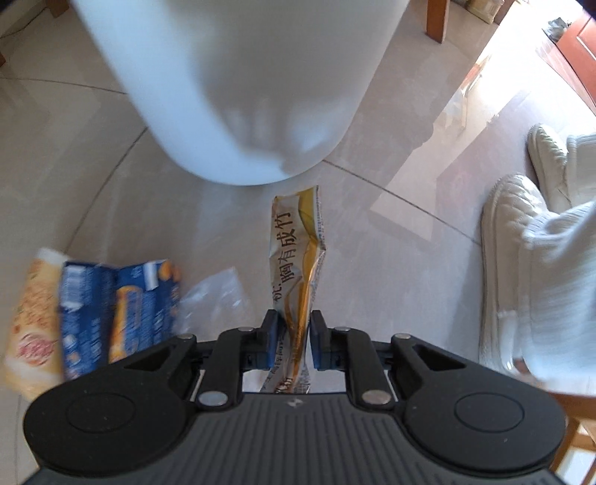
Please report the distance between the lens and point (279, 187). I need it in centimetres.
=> Estimated at 25.0 centimetres.
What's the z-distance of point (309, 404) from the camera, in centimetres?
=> Around 5.8 centimetres.
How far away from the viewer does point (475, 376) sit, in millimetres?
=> Roughly 60 millimetres.
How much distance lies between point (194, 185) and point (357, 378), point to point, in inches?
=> 8.9 inches or so.
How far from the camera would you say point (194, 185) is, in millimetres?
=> Roughly 240 millimetres from the viewpoint.
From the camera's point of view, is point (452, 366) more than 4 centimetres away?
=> yes
